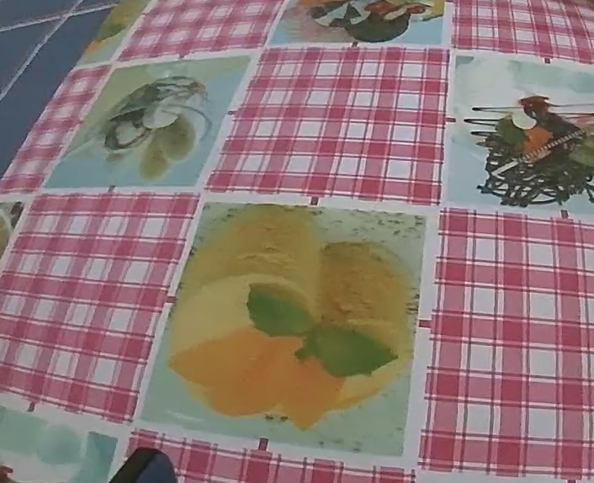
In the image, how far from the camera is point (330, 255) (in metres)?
0.236

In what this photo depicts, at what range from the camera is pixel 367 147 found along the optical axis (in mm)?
269

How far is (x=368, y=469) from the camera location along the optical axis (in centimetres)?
17.9

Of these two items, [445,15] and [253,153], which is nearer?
[253,153]

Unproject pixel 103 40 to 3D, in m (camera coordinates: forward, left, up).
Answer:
(0.391, 0.166, 0.169)

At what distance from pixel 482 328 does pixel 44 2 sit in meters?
0.561

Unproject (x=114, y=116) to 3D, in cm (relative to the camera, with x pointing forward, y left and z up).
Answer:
(32.8, 12.5, 8.5)

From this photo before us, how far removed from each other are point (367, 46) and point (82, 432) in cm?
27.3

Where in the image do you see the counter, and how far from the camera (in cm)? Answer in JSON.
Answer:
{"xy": [327, 113], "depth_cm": 28.9}

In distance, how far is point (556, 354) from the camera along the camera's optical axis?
0.622 ft

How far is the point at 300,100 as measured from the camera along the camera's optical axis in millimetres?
299

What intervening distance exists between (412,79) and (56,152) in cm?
23.4

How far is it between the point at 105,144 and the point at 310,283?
0.573 feet

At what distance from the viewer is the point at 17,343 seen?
0.243m

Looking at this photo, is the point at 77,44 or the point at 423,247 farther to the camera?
the point at 77,44

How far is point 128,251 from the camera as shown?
260mm

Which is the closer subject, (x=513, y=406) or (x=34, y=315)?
(x=513, y=406)

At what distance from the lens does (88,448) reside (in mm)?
204
